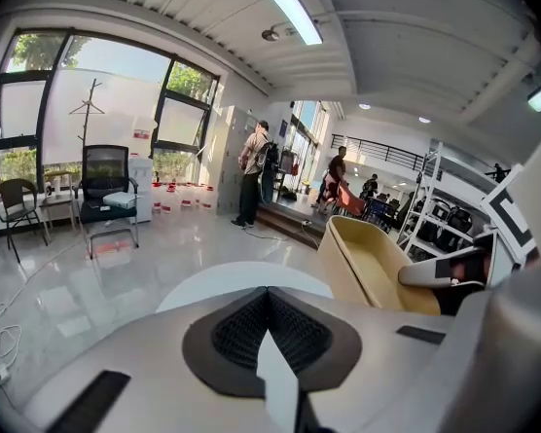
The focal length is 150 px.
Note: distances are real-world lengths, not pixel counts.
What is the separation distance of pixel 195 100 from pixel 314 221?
3.003 metres

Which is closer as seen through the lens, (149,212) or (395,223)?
(149,212)

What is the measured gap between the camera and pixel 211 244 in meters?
1.574

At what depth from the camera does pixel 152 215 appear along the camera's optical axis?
5.463 ft

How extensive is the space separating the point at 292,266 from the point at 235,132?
6.888 feet

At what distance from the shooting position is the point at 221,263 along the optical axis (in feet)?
4.406

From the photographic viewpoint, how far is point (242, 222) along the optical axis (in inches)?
84.63

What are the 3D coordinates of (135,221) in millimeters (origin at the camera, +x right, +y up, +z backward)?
(-1193, -41, -1009)

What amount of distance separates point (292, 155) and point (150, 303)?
4.478 m

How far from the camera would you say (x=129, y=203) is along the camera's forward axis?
35.97 inches

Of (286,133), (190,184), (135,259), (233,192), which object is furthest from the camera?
(286,133)

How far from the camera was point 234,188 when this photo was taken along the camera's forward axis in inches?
97.02

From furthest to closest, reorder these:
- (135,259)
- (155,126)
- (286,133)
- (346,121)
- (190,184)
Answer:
(346,121) > (286,133) > (190,184) > (155,126) > (135,259)

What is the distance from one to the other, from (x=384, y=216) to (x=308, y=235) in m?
1.667

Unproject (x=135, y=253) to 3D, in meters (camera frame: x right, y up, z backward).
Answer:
(-1.256, -0.347, -1.039)

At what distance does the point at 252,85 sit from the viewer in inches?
93.25

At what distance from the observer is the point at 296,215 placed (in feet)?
9.196

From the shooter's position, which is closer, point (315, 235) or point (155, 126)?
point (155, 126)

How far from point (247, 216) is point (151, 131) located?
5.585 ft

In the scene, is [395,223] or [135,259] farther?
[395,223]

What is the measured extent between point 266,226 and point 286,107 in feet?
10.910

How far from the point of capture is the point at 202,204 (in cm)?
215.8

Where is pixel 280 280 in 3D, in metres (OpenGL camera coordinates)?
(0.030, -0.186, -0.403)
